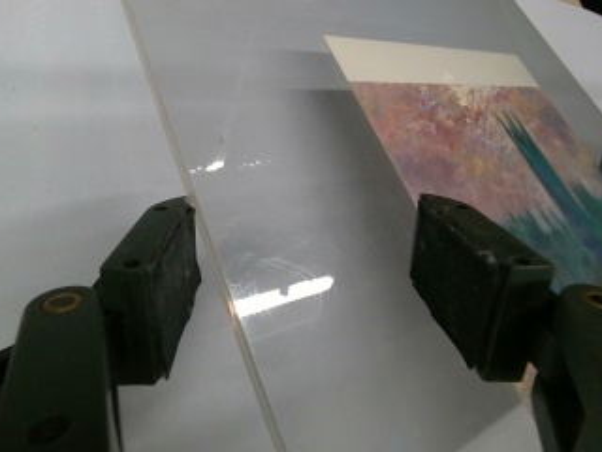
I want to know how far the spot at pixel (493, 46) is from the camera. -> approximately 10.5 inches
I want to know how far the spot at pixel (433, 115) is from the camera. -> approximately 6.1 inches
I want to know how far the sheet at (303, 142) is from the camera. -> approximately 6.4 inches
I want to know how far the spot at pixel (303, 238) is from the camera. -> approximately 5.8 inches
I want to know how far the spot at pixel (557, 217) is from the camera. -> approximately 6.4 inches
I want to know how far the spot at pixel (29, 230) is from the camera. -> approximately 4.1 inches
